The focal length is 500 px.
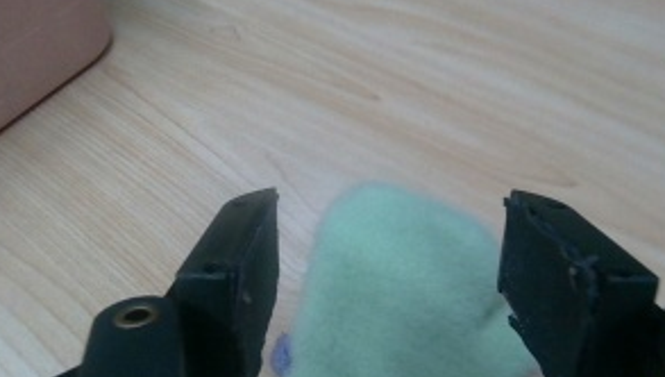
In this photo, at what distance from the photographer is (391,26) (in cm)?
27.8

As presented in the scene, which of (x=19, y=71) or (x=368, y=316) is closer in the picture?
(x=368, y=316)

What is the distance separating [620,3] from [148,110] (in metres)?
0.265

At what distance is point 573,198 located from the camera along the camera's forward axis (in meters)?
0.205

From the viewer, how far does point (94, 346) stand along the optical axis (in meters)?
0.063

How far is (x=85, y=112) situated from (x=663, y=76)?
29.1cm

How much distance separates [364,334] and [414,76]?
0.145 metres

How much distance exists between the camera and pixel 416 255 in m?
0.166

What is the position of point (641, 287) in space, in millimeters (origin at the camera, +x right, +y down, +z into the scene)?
(44, 14, 69)

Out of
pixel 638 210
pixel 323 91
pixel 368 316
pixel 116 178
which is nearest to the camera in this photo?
pixel 368 316

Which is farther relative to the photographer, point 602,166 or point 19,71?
point 19,71

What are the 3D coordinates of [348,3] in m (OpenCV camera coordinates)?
(0.010, -0.108, 0.292)

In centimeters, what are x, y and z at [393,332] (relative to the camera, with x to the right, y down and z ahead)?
(2.0, 4.6, 15.6)

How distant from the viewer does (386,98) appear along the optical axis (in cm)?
24.6

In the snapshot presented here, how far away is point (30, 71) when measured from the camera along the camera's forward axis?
9.68 inches

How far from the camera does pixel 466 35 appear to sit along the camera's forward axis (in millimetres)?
270

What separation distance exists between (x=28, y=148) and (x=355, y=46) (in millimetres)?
172

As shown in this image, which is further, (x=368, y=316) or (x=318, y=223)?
(x=318, y=223)

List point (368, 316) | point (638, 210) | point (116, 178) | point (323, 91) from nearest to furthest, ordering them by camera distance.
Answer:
point (368, 316) < point (638, 210) < point (116, 178) < point (323, 91)

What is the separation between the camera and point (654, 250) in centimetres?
18.8

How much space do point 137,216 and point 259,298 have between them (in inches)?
5.73

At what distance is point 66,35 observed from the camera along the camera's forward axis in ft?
0.829

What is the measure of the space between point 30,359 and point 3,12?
15.1 cm
